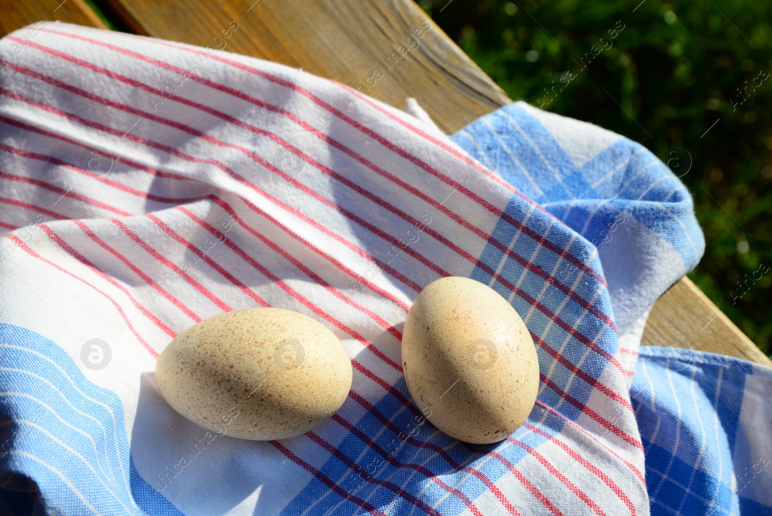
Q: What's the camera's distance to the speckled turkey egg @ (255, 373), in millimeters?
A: 223
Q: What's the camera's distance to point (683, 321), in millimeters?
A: 284
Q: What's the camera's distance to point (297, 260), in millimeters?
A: 269
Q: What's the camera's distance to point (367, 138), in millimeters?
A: 274
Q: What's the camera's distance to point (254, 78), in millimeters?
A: 276
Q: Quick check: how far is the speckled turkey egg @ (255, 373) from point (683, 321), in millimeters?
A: 173
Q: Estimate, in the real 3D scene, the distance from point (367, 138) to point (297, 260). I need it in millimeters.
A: 55
